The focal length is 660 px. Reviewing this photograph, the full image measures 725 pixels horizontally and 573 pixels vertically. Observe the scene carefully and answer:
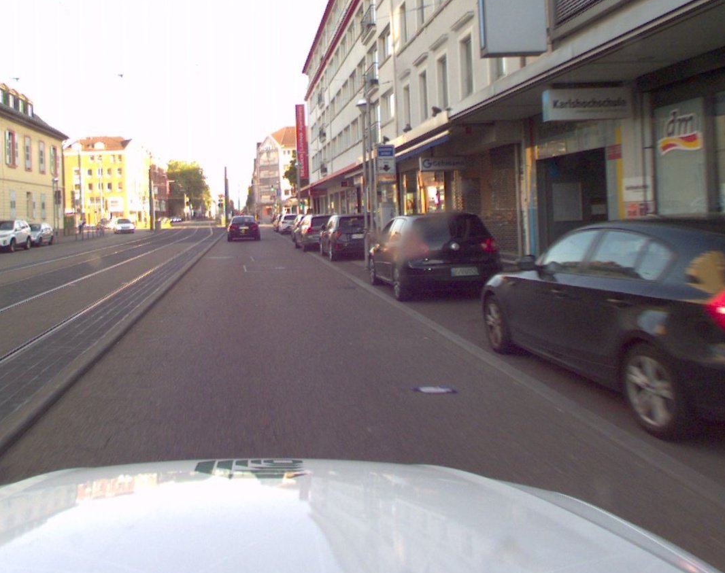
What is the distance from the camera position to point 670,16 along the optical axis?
7.93 metres

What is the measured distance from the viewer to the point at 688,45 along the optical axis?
9.27 metres

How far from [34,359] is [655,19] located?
26.1 ft

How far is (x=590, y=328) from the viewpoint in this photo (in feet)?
18.0

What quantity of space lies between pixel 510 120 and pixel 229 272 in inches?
311

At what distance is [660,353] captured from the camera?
4.75m

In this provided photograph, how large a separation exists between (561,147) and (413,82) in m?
12.1

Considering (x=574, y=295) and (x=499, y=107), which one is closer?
(x=574, y=295)

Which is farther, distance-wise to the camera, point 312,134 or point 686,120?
point 312,134

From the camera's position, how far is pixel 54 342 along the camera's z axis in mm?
7400

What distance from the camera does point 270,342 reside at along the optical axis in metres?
8.00

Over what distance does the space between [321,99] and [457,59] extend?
33.6 meters

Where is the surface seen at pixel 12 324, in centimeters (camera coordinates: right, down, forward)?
(-484, 55, 852)

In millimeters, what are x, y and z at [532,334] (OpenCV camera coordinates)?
(1496, 405, 6591)

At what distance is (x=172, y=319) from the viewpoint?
9520 millimetres

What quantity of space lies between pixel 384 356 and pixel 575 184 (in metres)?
9.94

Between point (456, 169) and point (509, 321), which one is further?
point (456, 169)

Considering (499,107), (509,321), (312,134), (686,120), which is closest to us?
(509,321)

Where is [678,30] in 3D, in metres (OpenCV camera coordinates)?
(3.66, -3.04, 8.39)

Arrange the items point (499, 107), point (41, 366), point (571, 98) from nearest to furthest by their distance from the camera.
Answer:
1. point (41, 366)
2. point (571, 98)
3. point (499, 107)

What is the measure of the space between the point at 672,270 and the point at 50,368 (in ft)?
17.2

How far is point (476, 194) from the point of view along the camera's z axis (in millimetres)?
19268

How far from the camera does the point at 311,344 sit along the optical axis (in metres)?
7.85
